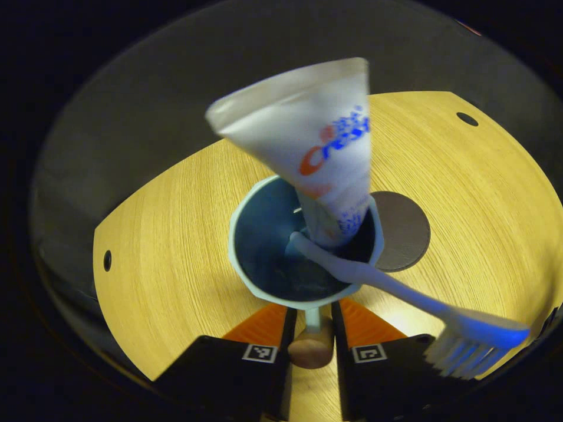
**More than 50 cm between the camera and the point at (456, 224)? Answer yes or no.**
no

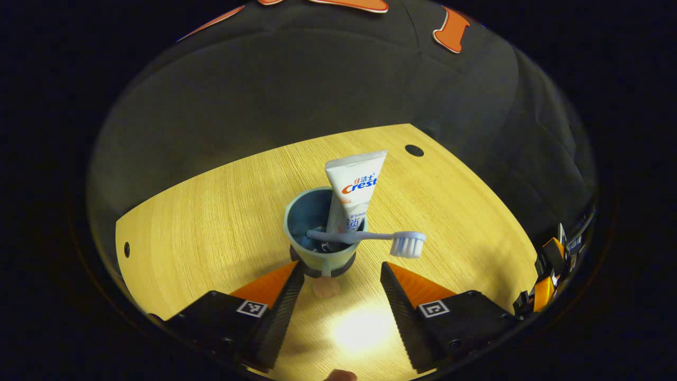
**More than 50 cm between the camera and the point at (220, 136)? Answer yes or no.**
no

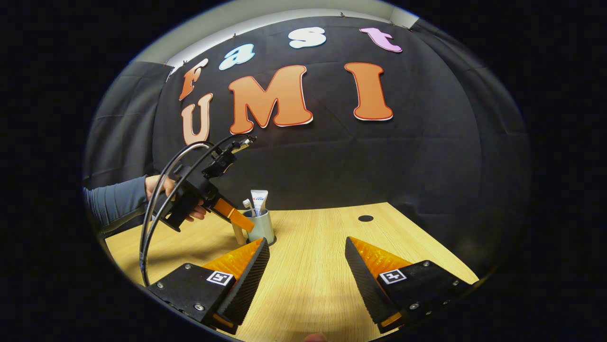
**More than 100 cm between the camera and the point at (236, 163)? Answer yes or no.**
no

